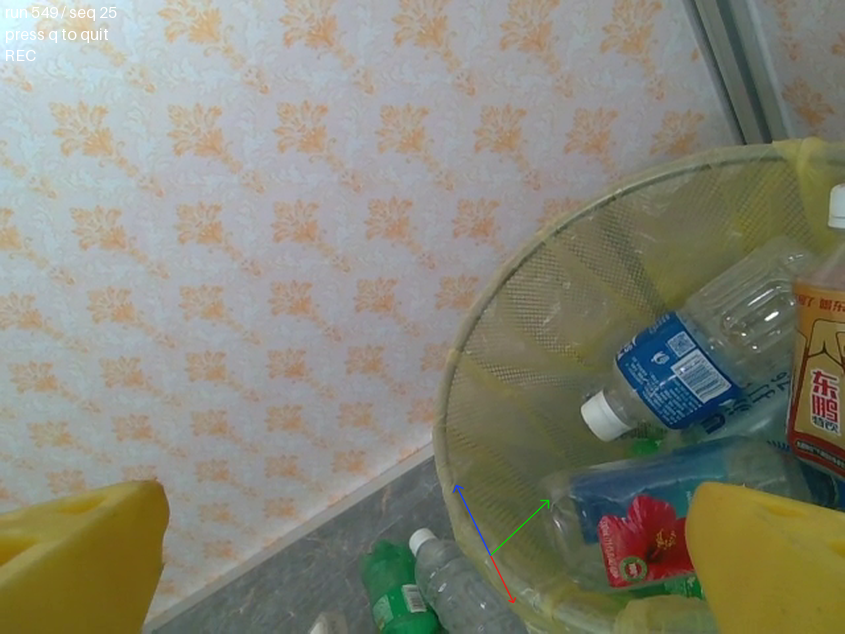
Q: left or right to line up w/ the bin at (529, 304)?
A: Right.
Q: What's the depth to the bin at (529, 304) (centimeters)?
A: 36.0 centimeters.
